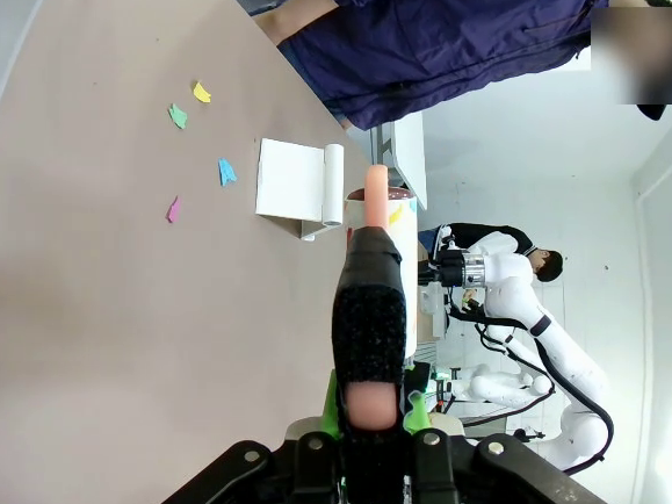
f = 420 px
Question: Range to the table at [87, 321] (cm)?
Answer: Roughly 27.5 cm from the viewpoint.

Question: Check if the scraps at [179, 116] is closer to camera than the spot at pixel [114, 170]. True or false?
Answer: False.

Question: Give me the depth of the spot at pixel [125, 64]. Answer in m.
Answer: Somewhere near 0.311 m.

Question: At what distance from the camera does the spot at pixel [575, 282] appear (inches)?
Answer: Its depth is about 136.0 in.

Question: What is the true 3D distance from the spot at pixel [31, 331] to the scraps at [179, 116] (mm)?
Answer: It's about 245 mm.

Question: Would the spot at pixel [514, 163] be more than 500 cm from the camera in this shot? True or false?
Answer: False.

